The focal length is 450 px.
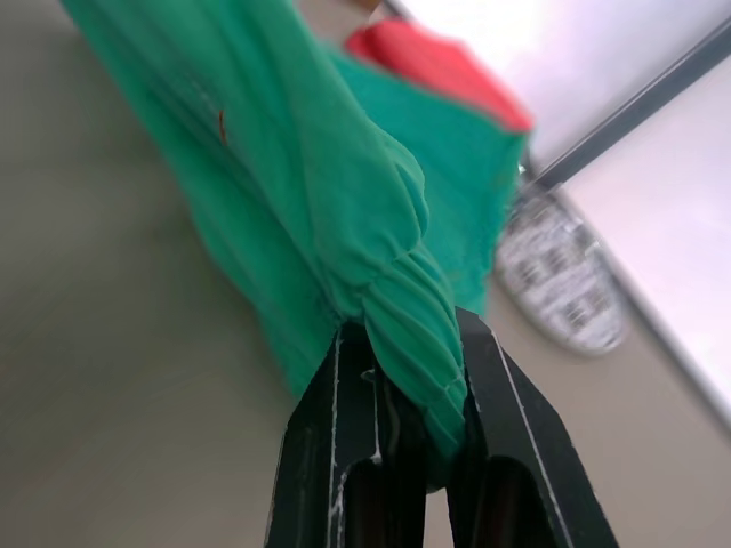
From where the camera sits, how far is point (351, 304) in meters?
0.072

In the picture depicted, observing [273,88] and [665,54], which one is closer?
[273,88]

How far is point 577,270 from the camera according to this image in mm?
503

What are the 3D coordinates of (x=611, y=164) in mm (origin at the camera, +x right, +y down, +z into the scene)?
(406, -175, 721)

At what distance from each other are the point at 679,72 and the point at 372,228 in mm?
780

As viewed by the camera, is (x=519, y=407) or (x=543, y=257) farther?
(x=543, y=257)

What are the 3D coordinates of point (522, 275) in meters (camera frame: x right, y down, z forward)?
(0.157, 0.004, 0.439)

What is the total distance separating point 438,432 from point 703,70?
0.803m

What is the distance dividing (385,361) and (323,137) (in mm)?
40

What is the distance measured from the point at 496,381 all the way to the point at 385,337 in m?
0.017

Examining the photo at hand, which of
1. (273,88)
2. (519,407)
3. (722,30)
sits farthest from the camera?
(722,30)

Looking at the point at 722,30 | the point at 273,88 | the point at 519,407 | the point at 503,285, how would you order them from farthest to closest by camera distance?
the point at 722,30
the point at 503,285
the point at 273,88
the point at 519,407

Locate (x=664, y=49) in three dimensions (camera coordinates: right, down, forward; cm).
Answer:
(44.5, -32.9, 64.8)

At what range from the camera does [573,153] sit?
2.434ft

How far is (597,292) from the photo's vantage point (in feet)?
1.646

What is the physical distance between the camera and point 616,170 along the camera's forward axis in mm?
720

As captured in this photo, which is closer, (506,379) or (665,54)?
(506,379)

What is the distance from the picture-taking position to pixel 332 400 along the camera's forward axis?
6.0cm

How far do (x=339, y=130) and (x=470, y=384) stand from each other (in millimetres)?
47

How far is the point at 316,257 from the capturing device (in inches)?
3.22

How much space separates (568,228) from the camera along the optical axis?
54.7cm

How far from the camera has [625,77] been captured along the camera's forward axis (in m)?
0.684
